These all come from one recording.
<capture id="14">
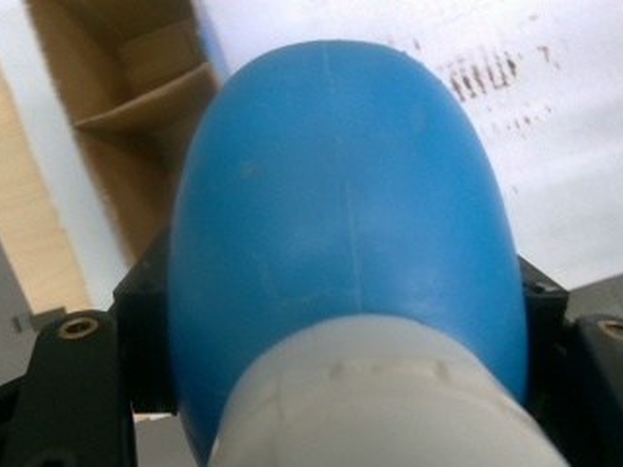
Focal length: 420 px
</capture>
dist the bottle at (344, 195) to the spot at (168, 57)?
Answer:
39.0 centimeters
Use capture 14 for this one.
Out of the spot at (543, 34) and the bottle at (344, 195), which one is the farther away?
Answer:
The spot at (543, 34)
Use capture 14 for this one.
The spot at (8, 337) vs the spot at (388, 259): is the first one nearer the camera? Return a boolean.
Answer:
False
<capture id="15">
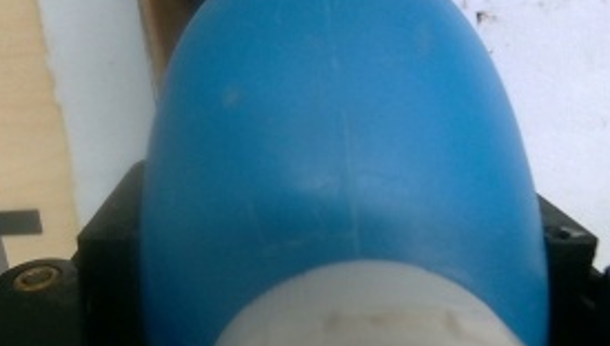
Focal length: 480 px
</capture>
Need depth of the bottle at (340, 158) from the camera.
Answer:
6.9 centimeters
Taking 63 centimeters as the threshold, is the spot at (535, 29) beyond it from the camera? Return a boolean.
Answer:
False
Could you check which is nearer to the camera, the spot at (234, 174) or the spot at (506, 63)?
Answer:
The spot at (234, 174)
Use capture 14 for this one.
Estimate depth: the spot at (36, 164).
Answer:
41.3 centimeters
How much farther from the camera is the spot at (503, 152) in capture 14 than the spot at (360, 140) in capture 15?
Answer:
36.6 centimeters
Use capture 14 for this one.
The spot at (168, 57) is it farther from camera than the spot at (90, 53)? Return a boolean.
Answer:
True
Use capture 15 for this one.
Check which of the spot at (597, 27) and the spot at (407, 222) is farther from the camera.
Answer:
The spot at (597, 27)
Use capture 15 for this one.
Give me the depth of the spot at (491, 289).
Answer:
7.1 centimeters
